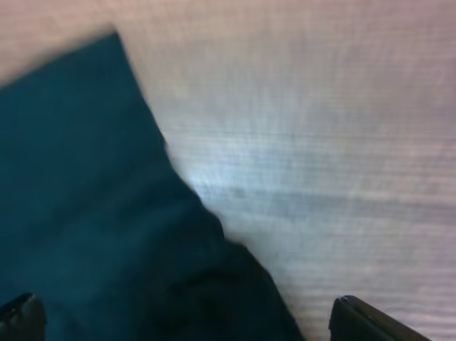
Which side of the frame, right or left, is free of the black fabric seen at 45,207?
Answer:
Right.
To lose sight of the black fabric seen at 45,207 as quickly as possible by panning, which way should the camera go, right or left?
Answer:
Right.
